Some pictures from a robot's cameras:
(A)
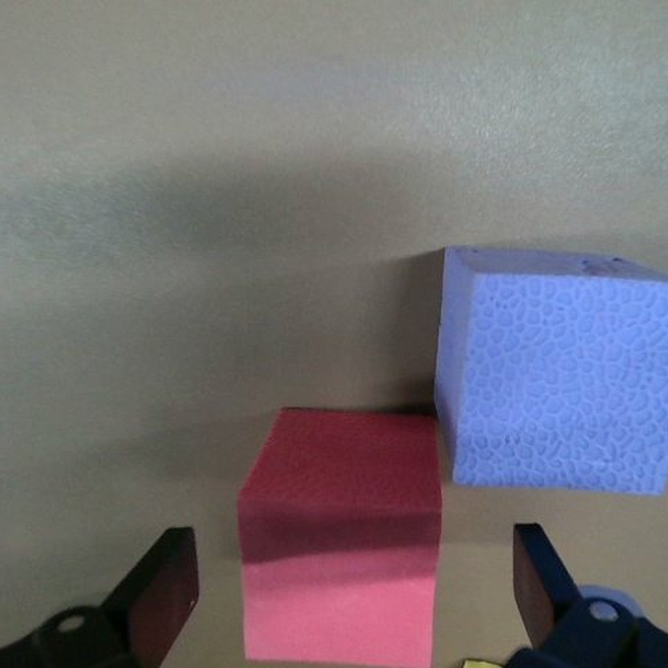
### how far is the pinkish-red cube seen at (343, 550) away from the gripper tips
11mm.

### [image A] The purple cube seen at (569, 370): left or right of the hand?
Right.

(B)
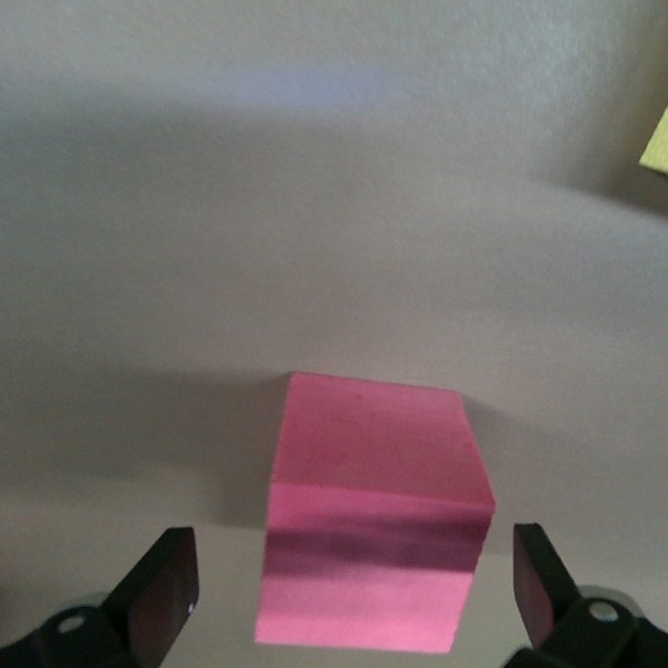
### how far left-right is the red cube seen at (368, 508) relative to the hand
5mm right.

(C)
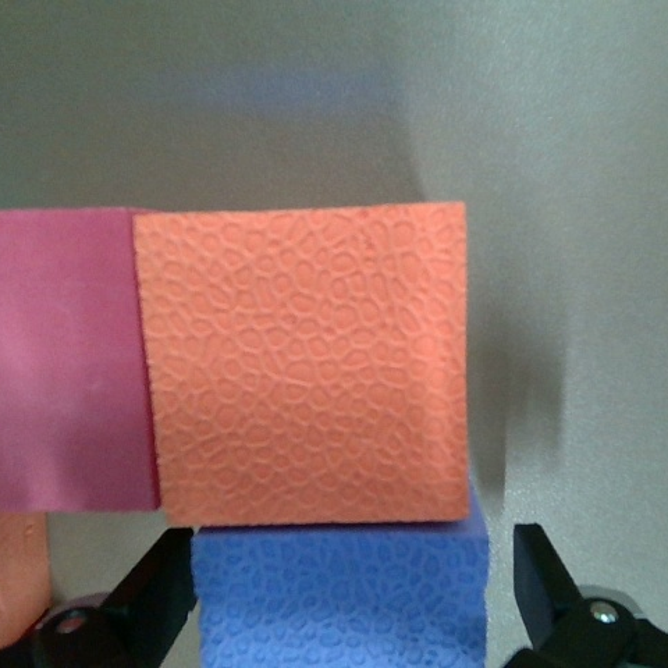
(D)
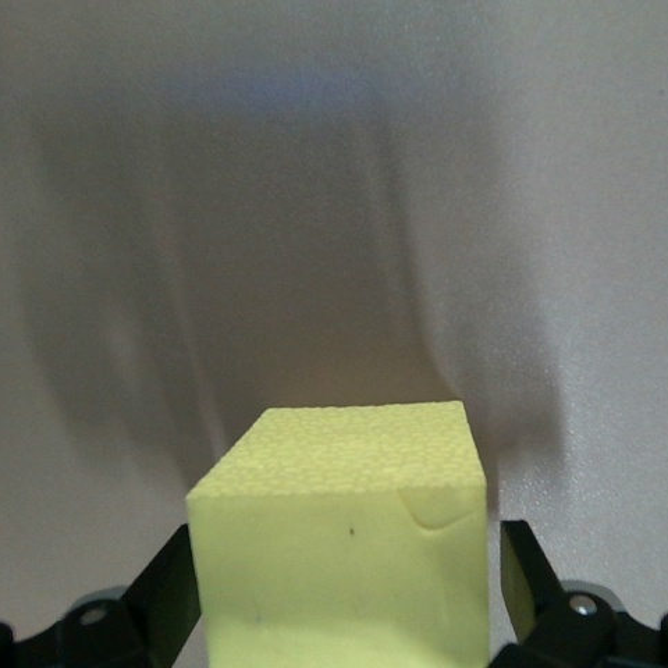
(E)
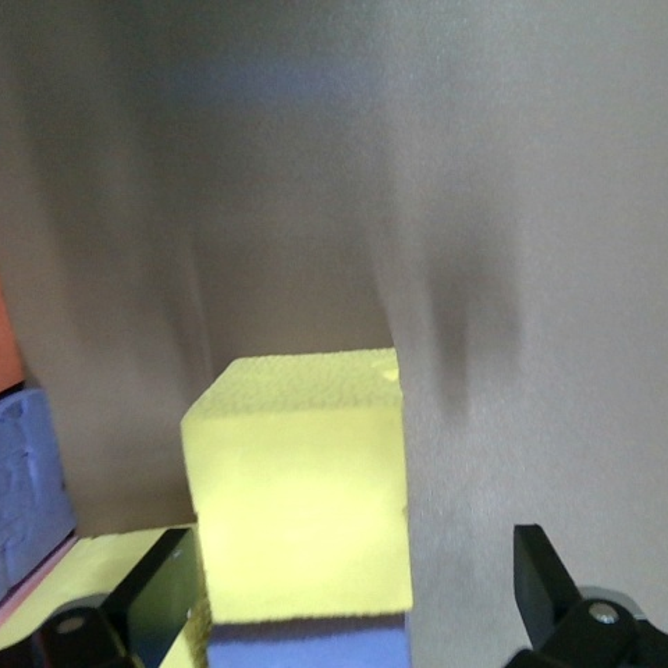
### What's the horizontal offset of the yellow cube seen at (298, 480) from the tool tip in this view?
13mm left.

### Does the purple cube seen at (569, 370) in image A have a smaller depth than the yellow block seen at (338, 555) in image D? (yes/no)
No.

